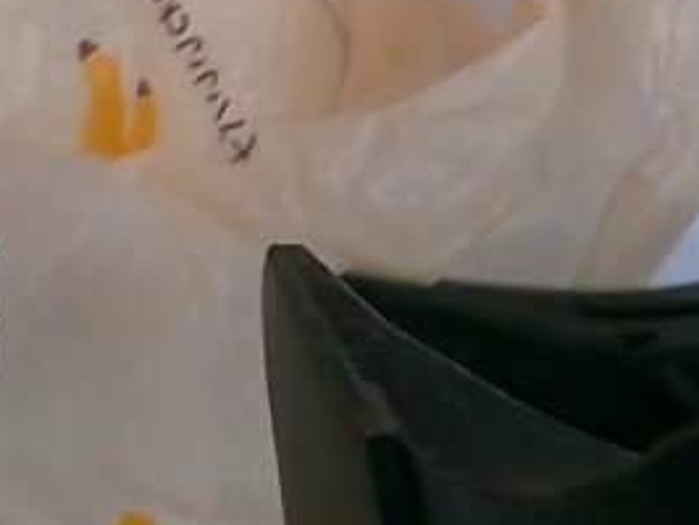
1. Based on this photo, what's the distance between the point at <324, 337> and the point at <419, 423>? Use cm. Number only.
2.3
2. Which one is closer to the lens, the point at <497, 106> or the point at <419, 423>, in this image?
point at <419, 423>
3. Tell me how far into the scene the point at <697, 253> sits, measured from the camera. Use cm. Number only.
44.3
